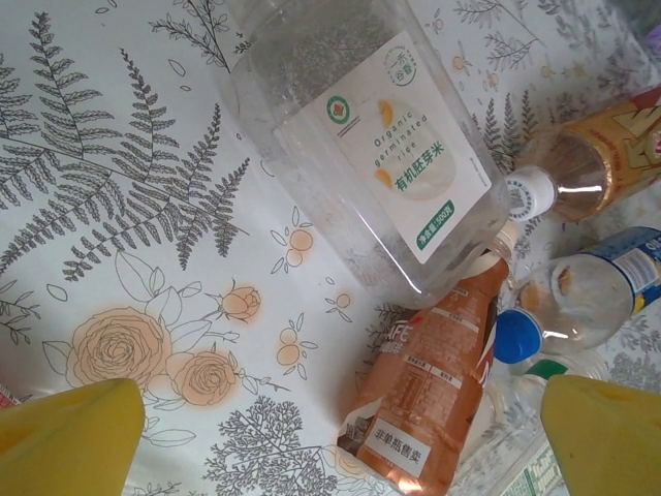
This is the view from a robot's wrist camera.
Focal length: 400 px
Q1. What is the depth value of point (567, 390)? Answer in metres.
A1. Roughly 0.085m.

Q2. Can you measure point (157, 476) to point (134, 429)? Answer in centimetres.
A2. ~12.2cm

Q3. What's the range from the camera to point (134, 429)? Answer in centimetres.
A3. 9.1cm or so.

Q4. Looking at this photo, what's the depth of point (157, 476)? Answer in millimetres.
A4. It's roughly 187mm from the lens.

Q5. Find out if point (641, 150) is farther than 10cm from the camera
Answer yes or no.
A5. yes

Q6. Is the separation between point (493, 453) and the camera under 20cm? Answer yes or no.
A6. no

